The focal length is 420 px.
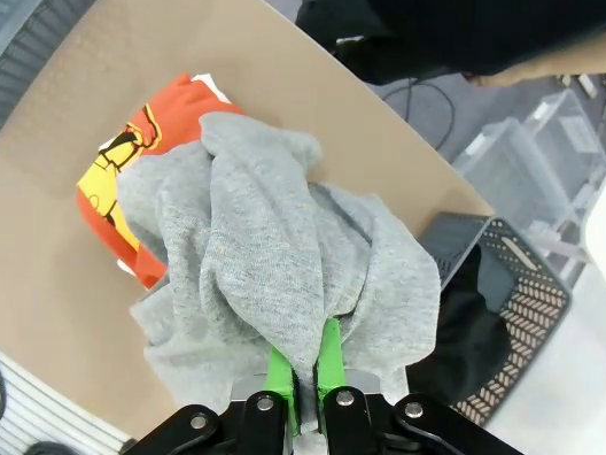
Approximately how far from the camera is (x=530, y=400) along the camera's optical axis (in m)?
1.552

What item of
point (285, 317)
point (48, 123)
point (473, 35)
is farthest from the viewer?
point (473, 35)

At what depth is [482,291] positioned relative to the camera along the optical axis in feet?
2.003

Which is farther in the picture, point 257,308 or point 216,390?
point 216,390

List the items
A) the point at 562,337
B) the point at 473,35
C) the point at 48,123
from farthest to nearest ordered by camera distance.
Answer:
the point at 562,337, the point at 473,35, the point at 48,123

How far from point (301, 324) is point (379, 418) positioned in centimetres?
3.7

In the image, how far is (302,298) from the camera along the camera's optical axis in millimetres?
125

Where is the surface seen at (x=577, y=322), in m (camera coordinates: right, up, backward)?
(1.263, -0.428, -1.595)

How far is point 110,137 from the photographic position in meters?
0.466

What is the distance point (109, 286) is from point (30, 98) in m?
0.265

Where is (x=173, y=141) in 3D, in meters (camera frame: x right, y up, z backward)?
(-0.130, 0.086, -0.401)

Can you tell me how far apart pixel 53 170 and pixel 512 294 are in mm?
698

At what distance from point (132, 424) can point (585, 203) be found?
6.406 ft

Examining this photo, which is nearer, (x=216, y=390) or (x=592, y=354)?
(x=216, y=390)

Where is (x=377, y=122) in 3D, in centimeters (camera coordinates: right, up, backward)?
(9.7, 14.0, -53.5)

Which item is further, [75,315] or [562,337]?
[562,337]

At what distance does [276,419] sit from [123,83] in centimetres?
47.8

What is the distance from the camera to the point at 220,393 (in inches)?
6.15

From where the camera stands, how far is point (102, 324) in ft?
1.632

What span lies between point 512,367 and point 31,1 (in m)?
0.842

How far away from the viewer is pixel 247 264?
0.414 feet

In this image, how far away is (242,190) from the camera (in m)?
0.146

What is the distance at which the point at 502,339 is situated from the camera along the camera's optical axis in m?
0.505
